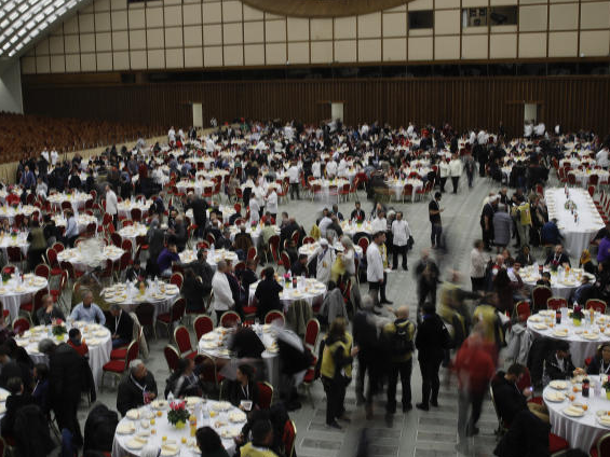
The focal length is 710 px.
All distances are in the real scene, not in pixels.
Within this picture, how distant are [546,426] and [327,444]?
232 cm

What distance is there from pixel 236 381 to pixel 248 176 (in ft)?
47.8

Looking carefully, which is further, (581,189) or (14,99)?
(14,99)

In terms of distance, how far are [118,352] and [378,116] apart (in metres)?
29.4

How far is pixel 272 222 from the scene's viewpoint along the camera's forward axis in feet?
48.4

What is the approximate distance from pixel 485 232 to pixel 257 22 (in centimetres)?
2613

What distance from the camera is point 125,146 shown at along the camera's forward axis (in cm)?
3002

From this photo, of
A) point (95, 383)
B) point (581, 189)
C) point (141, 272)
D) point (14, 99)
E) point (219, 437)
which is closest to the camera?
point (219, 437)

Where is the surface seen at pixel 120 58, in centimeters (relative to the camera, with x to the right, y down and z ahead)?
(-1090, -1003, 4109)

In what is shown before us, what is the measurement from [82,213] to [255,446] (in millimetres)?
13026

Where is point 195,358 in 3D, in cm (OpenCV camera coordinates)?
(-128, 152, 841)

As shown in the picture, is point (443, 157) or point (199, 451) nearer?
point (199, 451)

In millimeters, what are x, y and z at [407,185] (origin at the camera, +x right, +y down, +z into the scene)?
(2994, -1264, 21021)

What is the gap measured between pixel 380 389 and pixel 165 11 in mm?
35348

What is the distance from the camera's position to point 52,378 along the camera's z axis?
24.3 feet

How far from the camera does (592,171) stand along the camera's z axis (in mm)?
22100

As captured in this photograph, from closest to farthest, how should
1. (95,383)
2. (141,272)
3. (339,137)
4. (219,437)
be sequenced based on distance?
1. (219,437)
2. (95,383)
3. (141,272)
4. (339,137)

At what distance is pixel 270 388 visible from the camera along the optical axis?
7.48m

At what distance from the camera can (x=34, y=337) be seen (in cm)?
908

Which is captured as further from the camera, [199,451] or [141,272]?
[141,272]

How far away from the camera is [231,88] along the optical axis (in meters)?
39.5

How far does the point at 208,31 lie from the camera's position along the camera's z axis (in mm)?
38830

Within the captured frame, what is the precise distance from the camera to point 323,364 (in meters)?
8.06
